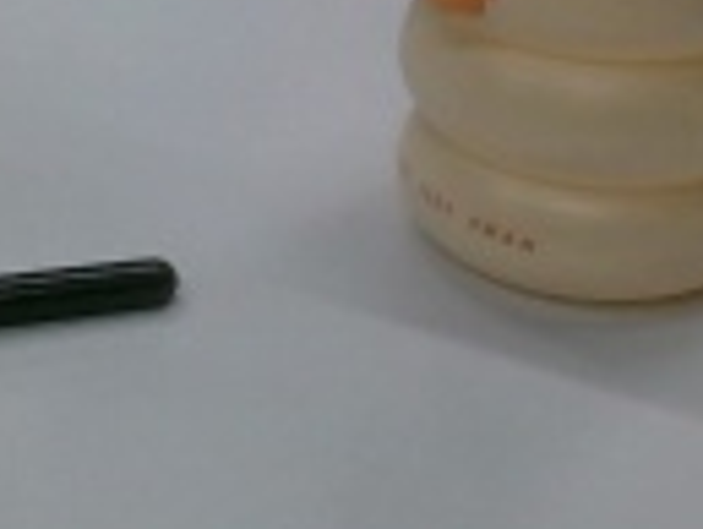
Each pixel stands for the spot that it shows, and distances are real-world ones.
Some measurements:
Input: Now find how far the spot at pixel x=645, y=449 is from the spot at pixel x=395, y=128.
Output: Looks like 15.4 centimeters.
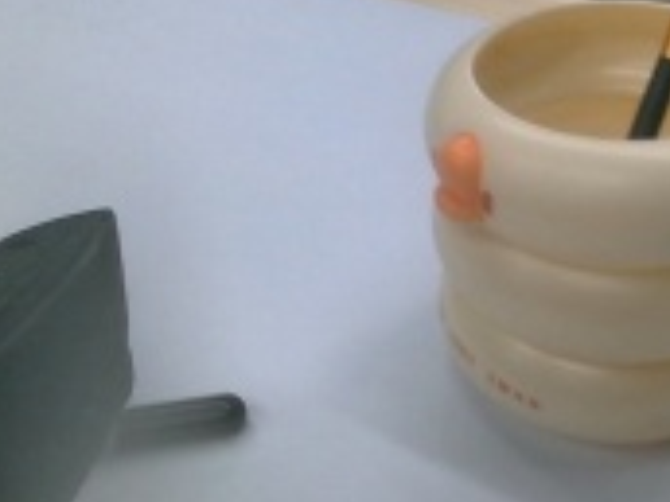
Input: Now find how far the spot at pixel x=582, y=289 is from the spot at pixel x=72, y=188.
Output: Looks like 25.3 centimeters.
